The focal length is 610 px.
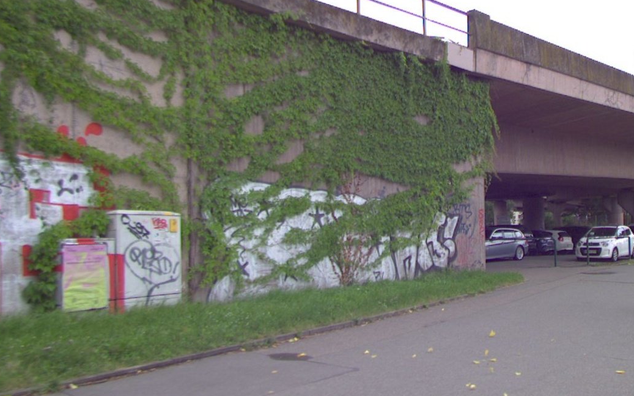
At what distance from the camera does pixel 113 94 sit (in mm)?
9636

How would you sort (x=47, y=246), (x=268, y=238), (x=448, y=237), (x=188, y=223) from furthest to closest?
(x=448, y=237)
(x=268, y=238)
(x=188, y=223)
(x=47, y=246)

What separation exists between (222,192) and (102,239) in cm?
250

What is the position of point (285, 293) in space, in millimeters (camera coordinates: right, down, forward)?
(-502, 1570, 10530)

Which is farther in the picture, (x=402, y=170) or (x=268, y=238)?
(x=402, y=170)

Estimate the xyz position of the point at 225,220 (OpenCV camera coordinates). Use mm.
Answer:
(-1579, 400, 11115)

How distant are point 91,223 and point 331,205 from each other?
5.21 metres

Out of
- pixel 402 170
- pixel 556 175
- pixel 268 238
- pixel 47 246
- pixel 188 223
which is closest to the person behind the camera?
pixel 47 246

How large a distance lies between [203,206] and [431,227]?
21.8 ft

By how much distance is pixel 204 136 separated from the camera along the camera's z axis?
1084 centimetres

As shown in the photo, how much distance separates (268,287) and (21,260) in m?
4.39

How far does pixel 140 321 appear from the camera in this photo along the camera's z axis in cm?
798

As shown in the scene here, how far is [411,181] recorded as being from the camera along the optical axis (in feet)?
48.8

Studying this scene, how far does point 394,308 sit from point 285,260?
3130 millimetres

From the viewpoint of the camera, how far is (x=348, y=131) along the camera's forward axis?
44.2 ft

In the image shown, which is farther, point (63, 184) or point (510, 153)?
point (510, 153)

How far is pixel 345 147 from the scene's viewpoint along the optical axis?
13372 millimetres

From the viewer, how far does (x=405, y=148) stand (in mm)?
14716

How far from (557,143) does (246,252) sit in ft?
67.8

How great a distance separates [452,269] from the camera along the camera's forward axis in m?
15.6

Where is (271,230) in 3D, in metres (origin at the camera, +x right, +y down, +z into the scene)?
(-0.83, 0.60, 11.91)

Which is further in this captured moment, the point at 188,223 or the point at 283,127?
the point at 283,127

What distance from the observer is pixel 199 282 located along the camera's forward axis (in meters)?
10.7
